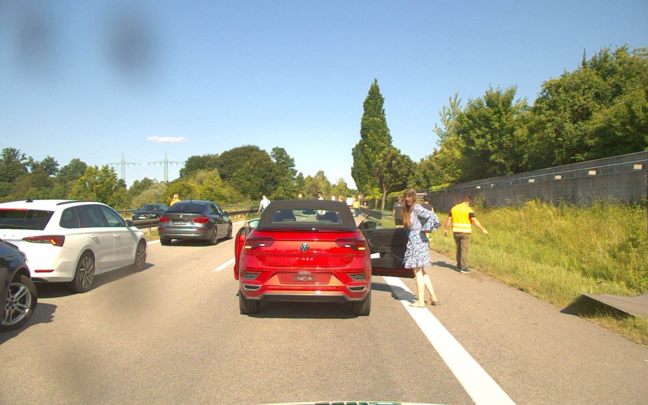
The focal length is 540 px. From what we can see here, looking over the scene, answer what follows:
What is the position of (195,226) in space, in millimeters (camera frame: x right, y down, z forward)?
(-4340, 836, 17733)

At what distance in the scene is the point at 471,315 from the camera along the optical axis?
7.55 m

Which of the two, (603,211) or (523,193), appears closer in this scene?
(603,211)

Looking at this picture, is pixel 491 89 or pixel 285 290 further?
pixel 491 89

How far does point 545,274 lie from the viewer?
10678mm

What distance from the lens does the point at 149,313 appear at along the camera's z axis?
7.35 m

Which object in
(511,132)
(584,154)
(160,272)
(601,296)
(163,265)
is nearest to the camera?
(601,296)

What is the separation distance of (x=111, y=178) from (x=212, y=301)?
6847 centimetres

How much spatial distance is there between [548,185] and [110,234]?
55.2ft

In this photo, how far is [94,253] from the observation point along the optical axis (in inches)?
363

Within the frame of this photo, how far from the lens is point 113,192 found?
72311 millimetres

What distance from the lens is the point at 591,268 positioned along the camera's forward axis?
12391 millimetres

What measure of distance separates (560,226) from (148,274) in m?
11.6

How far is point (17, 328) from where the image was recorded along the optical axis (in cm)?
622

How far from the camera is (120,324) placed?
6.67m

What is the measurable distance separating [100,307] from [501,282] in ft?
23.8

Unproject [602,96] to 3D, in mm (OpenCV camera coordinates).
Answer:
(10411, -3731, 20761)

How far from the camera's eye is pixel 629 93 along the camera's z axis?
57.8 ft

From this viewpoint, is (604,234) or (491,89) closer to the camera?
(604,234)

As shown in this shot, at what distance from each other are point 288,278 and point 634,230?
957 centimetres

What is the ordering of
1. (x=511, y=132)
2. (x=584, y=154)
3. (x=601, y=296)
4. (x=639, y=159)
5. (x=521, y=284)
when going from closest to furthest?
(x=601, y=296), (x=521, y=284), (x=639, y=159), (x=584, y=154), (x=511, y=132)

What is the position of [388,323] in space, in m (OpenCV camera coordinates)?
(0.75, 1.51, 6.98)

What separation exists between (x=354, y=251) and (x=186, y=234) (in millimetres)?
11832
